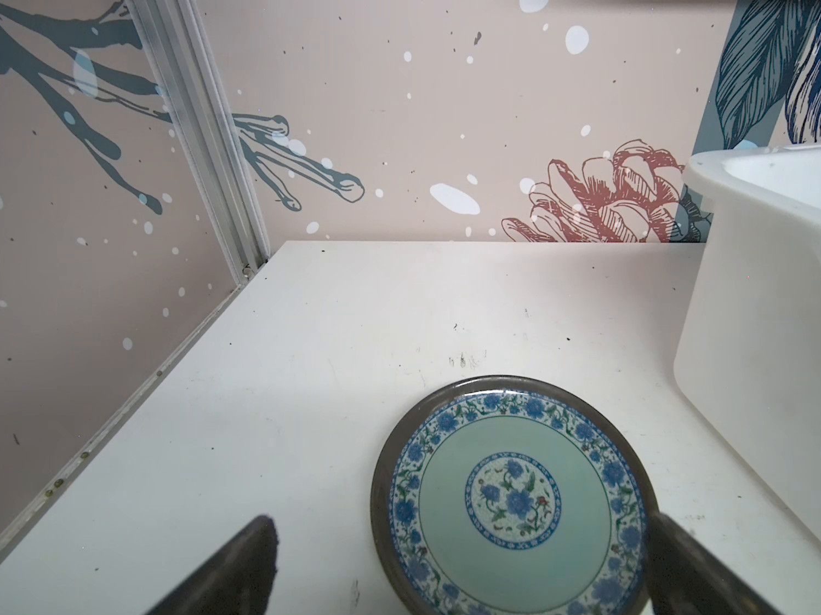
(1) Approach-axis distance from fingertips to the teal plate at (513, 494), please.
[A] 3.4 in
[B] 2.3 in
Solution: A
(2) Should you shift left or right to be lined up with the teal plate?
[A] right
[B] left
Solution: A
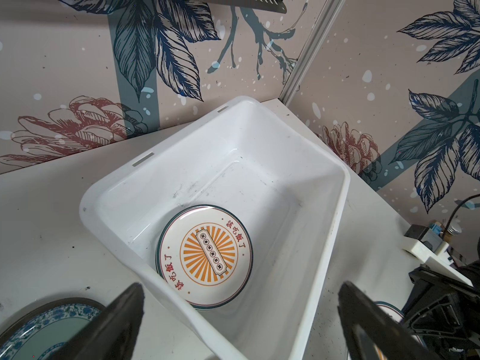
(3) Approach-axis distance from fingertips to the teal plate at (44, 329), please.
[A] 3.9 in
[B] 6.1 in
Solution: A
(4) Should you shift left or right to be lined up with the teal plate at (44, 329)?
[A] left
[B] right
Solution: A
